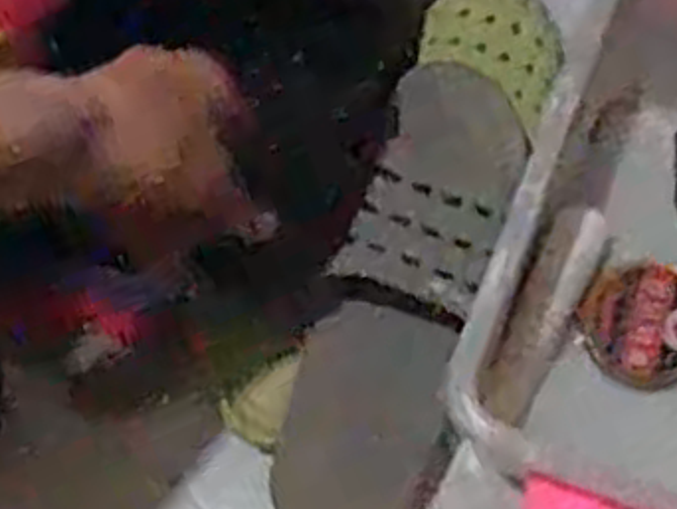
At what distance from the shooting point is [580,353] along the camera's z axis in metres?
0.707

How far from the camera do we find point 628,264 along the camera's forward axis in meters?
0.700

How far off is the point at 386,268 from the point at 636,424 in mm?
175

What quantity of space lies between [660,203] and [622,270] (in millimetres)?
42

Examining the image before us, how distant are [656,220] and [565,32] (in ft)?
0.369

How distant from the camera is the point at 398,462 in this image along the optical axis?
65.1 centimetres

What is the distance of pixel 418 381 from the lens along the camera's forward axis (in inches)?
25.72

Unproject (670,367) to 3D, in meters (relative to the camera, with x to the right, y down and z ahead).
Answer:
(0.180, 0.061, 0.693)

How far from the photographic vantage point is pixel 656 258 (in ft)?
2.285

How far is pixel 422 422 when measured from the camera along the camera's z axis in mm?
651

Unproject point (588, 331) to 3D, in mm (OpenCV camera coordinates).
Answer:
(138, 43, 706)

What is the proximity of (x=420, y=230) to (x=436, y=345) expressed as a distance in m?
0.064

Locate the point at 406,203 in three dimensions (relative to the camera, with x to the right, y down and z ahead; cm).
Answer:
(3.3, -2.5, 62.9)

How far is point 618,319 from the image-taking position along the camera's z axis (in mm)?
701

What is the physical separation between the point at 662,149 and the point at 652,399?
0.443 feet

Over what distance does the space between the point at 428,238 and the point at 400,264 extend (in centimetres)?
1.9

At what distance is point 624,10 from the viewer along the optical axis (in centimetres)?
68.0

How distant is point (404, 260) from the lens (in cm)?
62.9
